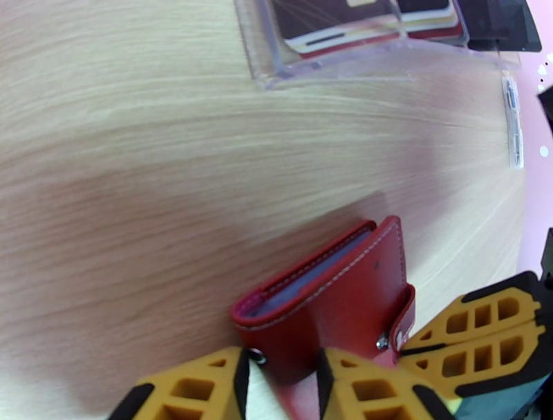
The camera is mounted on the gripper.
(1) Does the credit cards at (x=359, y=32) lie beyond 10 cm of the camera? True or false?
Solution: false
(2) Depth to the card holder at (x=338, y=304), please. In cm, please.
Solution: 9.4 cm
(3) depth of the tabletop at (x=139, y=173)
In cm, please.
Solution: 7.1 cm
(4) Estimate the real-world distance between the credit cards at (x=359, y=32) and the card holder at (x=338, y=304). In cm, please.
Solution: 8.7 cm
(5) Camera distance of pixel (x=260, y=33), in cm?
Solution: 8.3 cm
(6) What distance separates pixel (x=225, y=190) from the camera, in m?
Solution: 0.086 m
